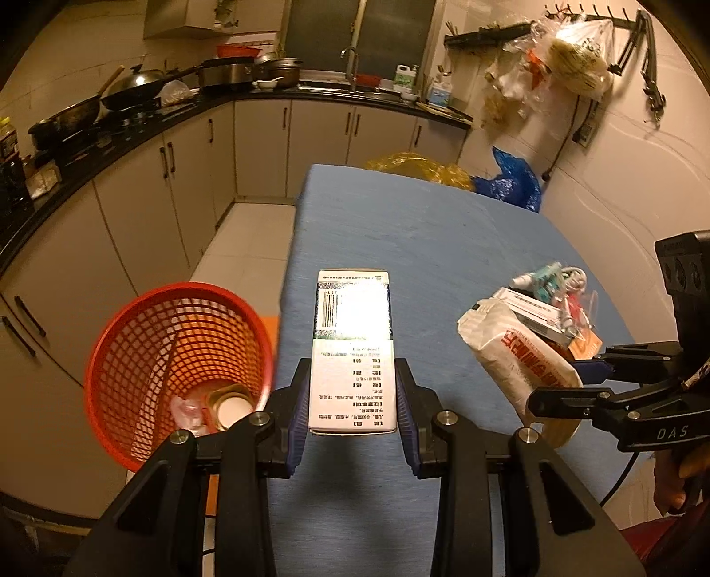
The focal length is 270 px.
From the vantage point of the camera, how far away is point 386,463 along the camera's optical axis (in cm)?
18.1

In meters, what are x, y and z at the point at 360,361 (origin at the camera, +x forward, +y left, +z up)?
(0.108, -0.002, -0.026)

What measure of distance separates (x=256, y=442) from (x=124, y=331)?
27.0 centimetres

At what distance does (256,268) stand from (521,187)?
1.236 meters

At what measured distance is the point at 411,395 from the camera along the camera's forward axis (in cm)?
9.0

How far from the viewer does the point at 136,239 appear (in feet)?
2.221

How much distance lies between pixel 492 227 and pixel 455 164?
1.289 meters

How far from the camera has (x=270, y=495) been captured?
5.81 inches

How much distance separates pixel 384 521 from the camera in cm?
14.7

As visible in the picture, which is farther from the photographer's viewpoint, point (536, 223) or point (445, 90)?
point (445, 90)

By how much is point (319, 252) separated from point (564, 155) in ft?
3.140

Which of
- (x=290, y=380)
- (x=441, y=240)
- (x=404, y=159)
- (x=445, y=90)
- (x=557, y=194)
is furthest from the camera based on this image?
(x=445, y=90)

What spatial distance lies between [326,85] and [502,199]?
1509 millimetres

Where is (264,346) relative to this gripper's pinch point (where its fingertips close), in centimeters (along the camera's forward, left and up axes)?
(9.4, 7.7, -0.9)

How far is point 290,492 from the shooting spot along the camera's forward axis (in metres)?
0.153

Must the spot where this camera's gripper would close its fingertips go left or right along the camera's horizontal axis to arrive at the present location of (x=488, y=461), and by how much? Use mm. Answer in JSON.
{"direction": "right", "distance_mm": 40}

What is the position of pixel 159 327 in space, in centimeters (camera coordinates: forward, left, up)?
(26.3, 23.0, -3.8)

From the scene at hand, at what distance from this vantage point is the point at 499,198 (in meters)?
0.814

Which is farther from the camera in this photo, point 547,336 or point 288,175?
point 288,175

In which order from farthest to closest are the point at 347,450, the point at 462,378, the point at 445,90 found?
the point at 445,90
the point at 462,378
the point at 347,450

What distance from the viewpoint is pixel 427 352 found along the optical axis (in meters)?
0.261

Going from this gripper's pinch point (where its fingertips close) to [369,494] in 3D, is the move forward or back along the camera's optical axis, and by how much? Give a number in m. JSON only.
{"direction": "forward", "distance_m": 0.031}

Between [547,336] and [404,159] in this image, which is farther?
[404,159]

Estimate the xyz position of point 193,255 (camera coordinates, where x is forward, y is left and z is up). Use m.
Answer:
(1.163, 0.786, 0.196)

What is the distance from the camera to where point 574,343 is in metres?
0.272

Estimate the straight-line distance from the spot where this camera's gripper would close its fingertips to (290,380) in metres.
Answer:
0.107

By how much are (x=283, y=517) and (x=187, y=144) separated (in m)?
1.241
